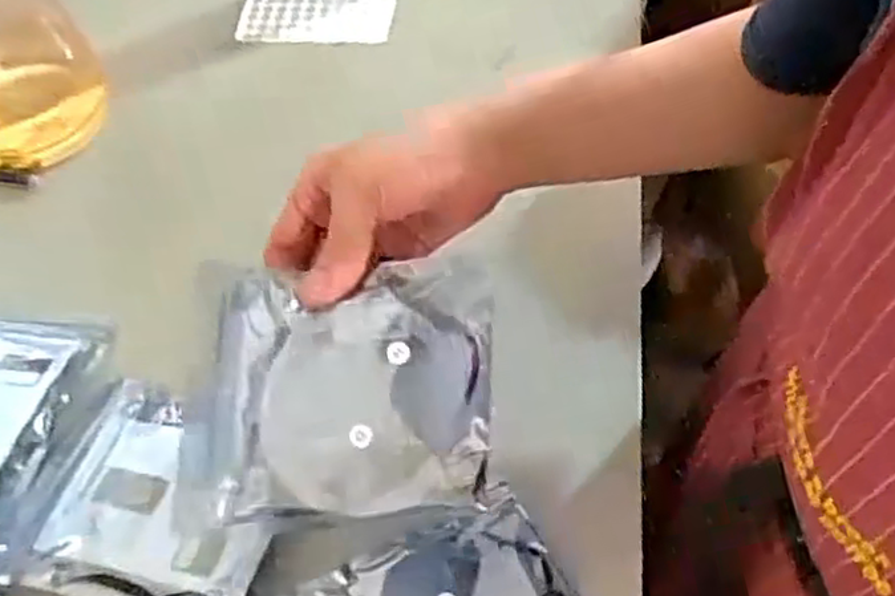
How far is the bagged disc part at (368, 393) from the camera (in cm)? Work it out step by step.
Endpoints: (212, 394), (491, 394)
Actual size ≈ 13.1 cm
Size in pixels = 491 − 212 = 279 px
Focal length ≈ 870 px
Depth = focal length × actual size / size in pixels = 870 × 13.1 / 279 = 40.8 cm
